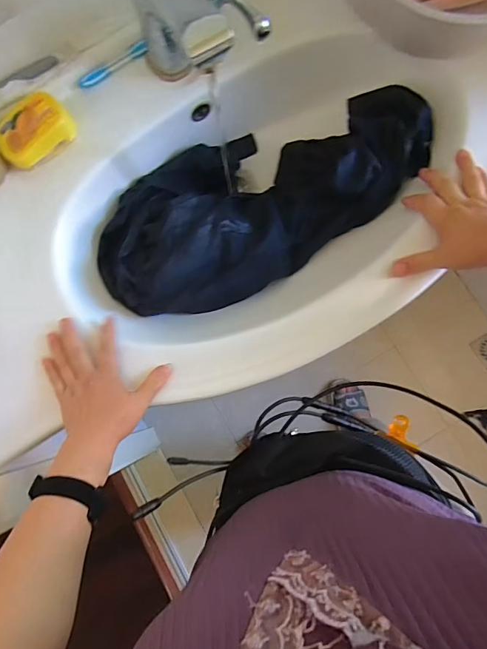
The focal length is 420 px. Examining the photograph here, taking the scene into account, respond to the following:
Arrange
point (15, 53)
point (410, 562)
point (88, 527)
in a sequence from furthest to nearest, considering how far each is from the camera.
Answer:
1. point (15, 53)
2. point (88, 527)
3. point (410, 562)

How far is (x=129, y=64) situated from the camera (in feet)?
1.868

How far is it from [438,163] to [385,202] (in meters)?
0.076

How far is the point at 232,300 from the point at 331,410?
7.54 inches

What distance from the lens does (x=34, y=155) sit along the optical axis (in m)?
0.541

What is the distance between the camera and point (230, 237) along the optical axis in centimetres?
56.2

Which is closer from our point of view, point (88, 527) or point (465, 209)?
point (88, 527)

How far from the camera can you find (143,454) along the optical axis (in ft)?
4.358

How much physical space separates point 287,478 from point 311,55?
56.6 centimetres

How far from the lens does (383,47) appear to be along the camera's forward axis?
1.894ft

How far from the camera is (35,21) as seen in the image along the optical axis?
0.512 metres

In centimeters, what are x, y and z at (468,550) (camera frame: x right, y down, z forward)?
(12.4, 12.5, 22.7)

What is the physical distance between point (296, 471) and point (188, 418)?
1.030m

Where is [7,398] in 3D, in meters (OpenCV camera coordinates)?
(-0.303, 0.095, 0.519)

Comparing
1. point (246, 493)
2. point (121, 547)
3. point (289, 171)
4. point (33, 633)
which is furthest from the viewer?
point (121, 547)

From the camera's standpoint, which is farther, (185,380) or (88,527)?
(185,380)

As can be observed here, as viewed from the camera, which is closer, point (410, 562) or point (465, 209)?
point (410, 562)

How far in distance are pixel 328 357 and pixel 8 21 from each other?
3.808ft

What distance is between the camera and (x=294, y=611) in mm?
234

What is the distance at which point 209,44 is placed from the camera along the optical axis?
0.378 metres

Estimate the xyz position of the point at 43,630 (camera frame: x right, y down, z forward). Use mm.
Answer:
(-165, 253, 324)

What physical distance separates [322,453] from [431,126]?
447 mm

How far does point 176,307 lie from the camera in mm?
537
